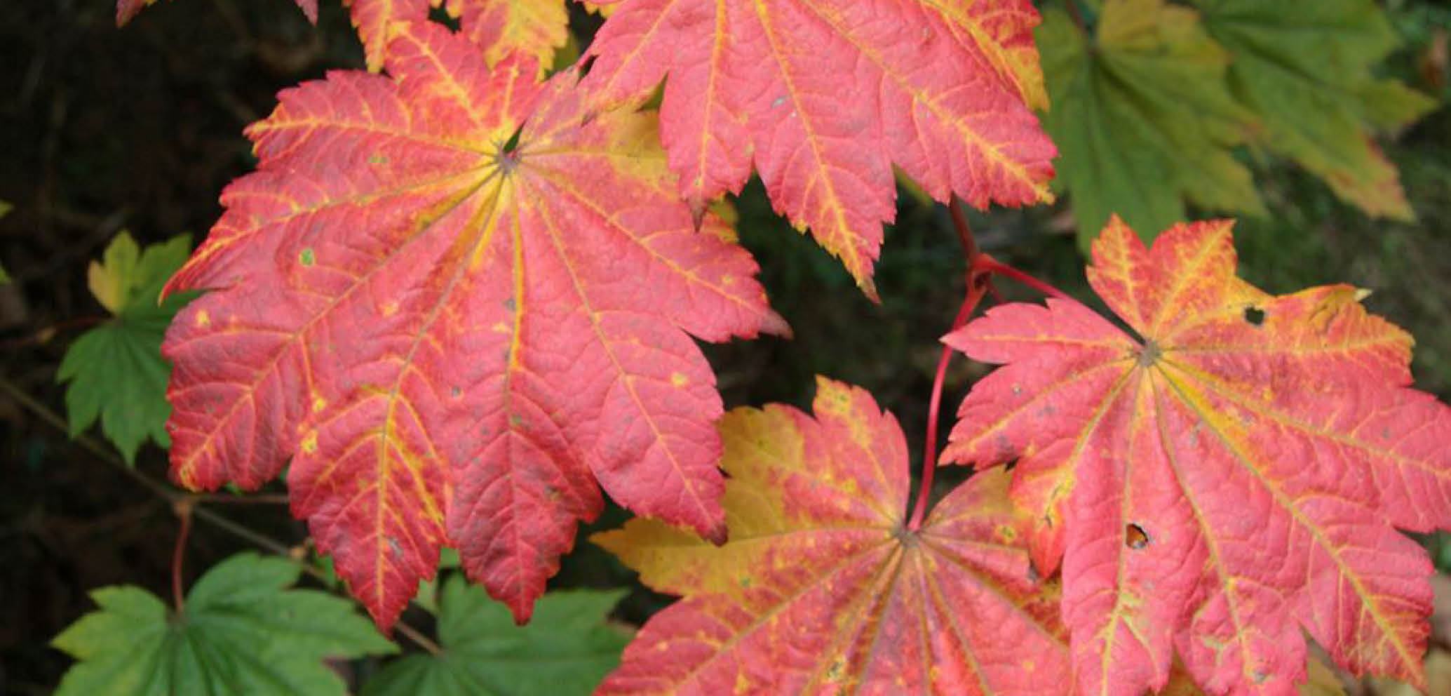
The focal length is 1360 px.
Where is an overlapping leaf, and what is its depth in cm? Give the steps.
Location: (457, 323)
Edges: (174, 288), (784, 328)
Size in the image = √((784 − 174)² + (328 − 288)²) = 611 px
True size ≈ 9.7 cm
Distance from the camera = focal length × true size / size in the image = 1360 × 9.7 / 611 = 21.6 cm
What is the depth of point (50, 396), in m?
0.378
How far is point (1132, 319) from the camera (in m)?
0.222
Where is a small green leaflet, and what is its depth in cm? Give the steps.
Location: (125, 347)
Edges: (111, 440), (149, 246)
Size in the image = √((149 − 111)² + (440 − 246)²) = 198 px
True size ≈ 4.2 cm
Distance from the camera = focal length × true size / size in the image = 1360 × 4.2 / 198 = 28.8 cm
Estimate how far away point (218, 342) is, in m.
0.215
